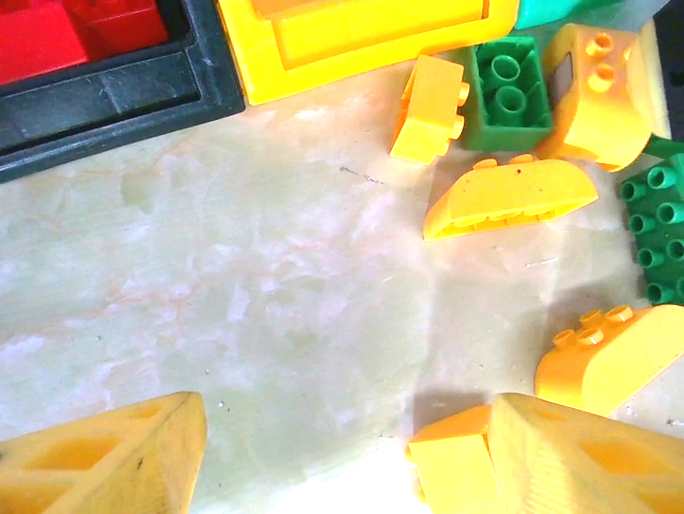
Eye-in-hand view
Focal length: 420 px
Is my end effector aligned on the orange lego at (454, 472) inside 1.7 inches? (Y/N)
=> N
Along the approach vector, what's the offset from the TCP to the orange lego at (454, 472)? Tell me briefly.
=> I'd say 0.9 inches.
